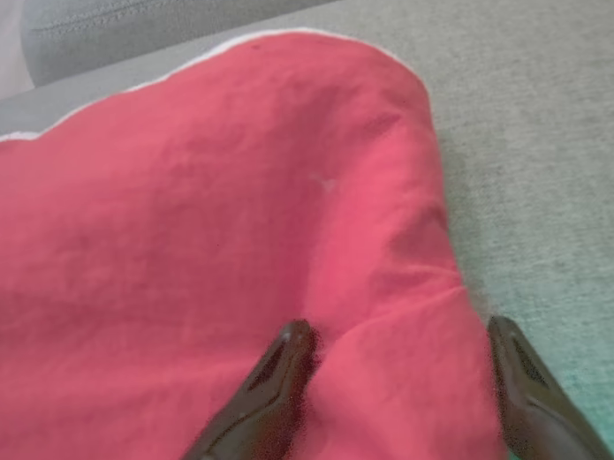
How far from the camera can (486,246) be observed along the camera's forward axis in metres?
0.11

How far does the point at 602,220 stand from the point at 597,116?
0.04m

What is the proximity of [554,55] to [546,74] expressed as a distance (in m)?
0.01

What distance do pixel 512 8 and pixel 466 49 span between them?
29mm

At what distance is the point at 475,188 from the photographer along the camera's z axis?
4.67 inches

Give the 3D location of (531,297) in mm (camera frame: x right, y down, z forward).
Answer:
(53, 16, 95)

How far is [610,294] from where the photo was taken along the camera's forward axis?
87 mm

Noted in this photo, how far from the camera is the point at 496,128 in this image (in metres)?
0.13

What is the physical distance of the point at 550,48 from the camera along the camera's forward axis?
14.1 centimetres

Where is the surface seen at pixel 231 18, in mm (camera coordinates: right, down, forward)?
(-52, -155, 363)

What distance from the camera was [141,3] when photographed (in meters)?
0.38

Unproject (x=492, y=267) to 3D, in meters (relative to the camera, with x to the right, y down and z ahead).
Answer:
(0.046, 0.009, 0.104)

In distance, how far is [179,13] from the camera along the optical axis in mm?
370

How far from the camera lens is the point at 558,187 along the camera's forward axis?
10.8cm

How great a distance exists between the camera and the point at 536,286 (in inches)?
3.78
